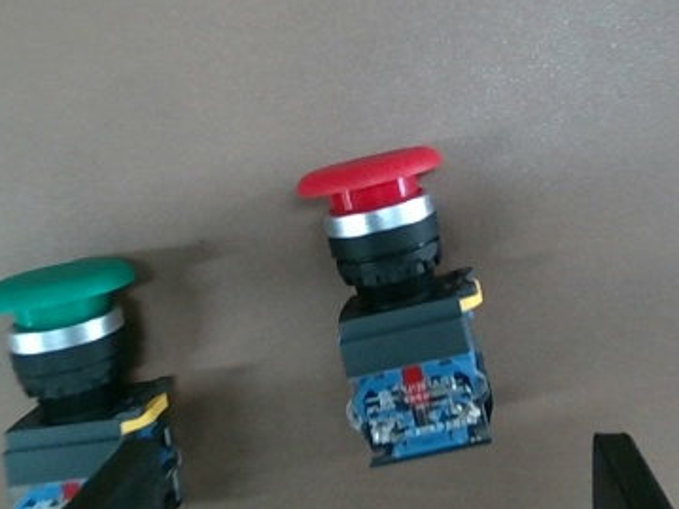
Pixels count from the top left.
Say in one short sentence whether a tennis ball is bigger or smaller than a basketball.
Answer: A tennis ball is smaller than a basketball.
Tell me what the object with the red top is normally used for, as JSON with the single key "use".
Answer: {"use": "pressing by hand to switch or stop a machine or electrical circuit"}
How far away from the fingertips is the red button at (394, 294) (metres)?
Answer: ~0.05 metres
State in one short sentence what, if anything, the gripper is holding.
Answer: The gripper isn't holding anything.
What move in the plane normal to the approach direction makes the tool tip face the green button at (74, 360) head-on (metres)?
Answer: left 0.08 metres / up 0.01 metres
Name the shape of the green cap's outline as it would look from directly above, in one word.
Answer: Round
